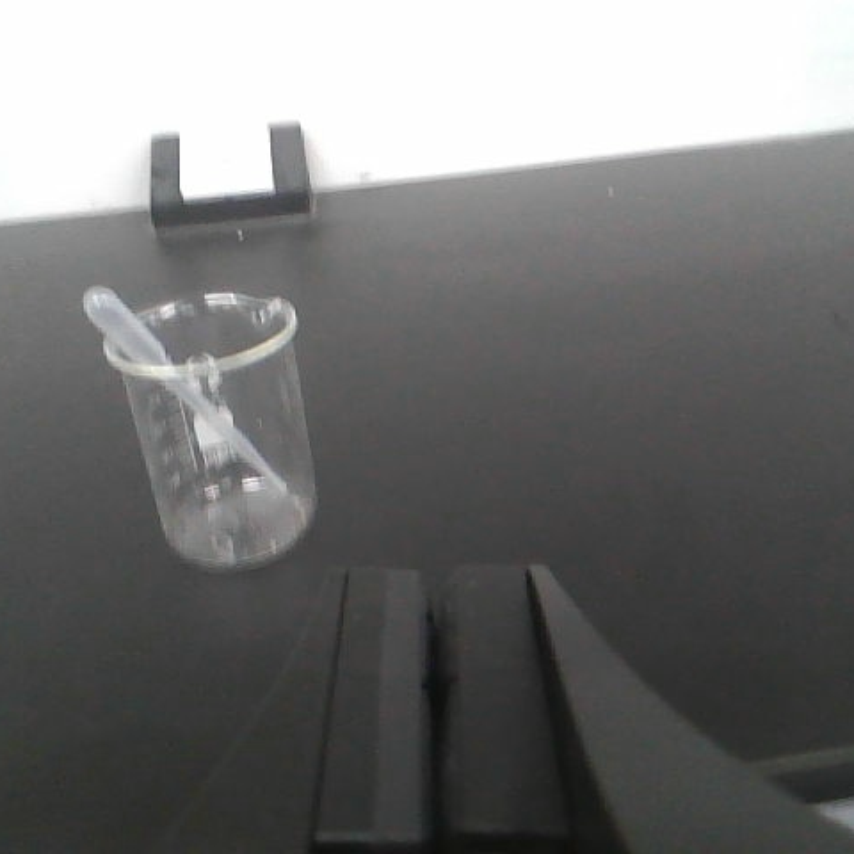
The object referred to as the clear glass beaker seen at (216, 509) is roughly 121 millimeters long.
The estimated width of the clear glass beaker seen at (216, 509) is 69 millimeters.
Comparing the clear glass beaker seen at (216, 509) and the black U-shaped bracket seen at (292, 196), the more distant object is the black U-shaped bracket.
